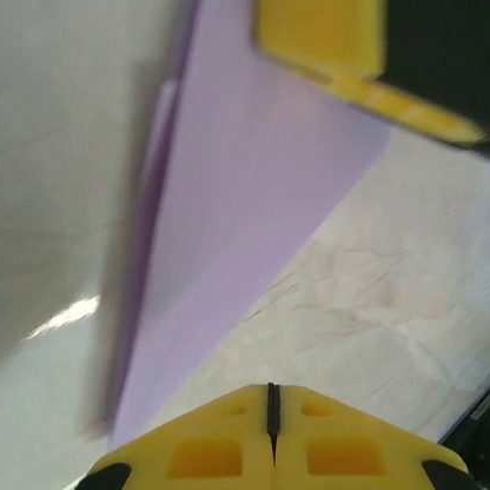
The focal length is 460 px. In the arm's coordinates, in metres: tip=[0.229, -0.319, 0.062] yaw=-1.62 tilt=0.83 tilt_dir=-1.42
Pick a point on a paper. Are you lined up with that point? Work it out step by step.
Paper: pixel (267, 152)
Where the gripper would land if lowered vertically: (147, 335)
Error right in the image ≈ 0.045 m
Error up in the image ≈ 0.043 m
Image right, in the arm's axes = (cos(yaw), sin(yaw)) = (cos(-1.62), sin(-1.62)) = (-0.049, -0.999)
Image up, in the arm's axes = (-sin(yaw), cos(yaw)) = (0.999, -0.049)
Move = error right × image right + error up × image up = 0.045 × (-0.049, -0.999) + 0.043 × (0.999, -0.049) = (0.041, -0.047) m
Target = tip + move = (0.229, -0.319) + (0.041, -0.047) = (0.270, -0.366) m
Distance to move = √(0.041² + (-0.047)²) = 0.062 m
Lined up (within 0.02 m)? 0.062 ≥ 0.02, so no
